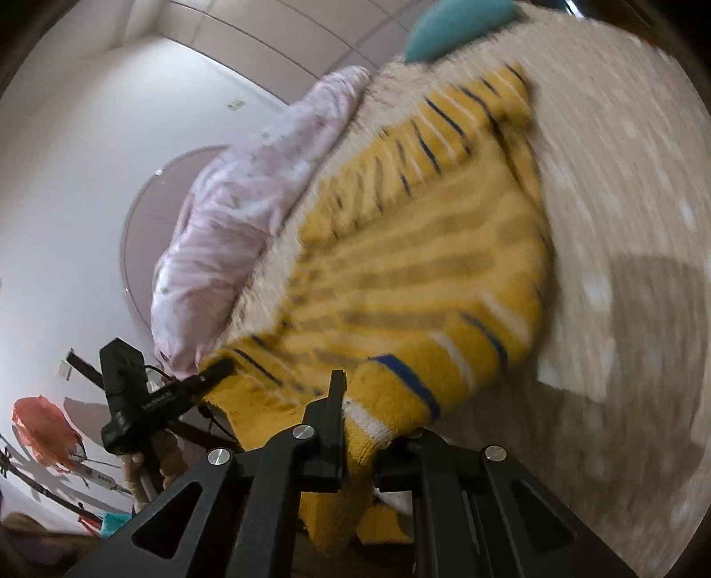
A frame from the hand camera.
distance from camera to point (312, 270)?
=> roughly 0.365 meters
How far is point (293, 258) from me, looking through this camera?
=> roughly 0.498 meters
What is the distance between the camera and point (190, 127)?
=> roughly 1.397 meters
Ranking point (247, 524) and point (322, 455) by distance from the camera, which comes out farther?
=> point (322, 455)
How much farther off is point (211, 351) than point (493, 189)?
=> roughly 0.542 meters
